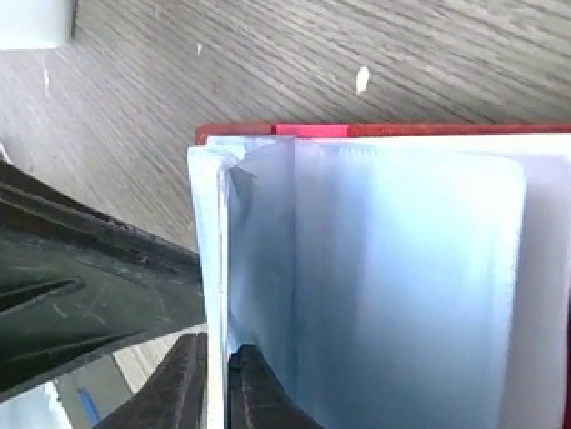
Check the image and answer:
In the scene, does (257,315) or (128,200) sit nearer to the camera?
(257,315)

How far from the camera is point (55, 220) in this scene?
0.180m

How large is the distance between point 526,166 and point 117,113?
21.7cm

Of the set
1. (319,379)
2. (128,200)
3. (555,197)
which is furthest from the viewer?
(128,200)

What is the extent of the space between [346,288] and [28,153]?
36.4 cm

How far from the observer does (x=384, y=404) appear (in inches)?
5.04

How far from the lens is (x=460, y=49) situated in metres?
0.130

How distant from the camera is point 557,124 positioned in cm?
11.0

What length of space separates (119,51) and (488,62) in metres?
0.187

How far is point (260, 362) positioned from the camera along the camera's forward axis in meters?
0.125

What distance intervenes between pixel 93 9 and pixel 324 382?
218mm

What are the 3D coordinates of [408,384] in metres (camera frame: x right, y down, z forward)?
(0.021, 0.029, 0.123)

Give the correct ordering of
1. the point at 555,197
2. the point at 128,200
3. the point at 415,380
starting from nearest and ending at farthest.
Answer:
1. the point at 555,197
2. the point at 415,380
3. the point at 128,200

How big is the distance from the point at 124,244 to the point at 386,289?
8.5 cm

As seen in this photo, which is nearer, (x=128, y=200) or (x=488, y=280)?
(x=488, y=280)

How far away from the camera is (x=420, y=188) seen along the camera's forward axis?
11.8 cm

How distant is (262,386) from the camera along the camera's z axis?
0.111 m

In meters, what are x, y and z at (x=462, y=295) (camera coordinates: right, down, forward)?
(0.027, 0.013, 0.112)

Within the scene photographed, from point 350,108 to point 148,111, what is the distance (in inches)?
4.78

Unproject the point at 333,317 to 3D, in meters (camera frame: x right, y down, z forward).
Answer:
(0.009, 0.020, 0.140)

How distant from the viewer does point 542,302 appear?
10.3cm

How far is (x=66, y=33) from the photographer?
325 mm

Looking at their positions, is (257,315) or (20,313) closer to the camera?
(257,315)
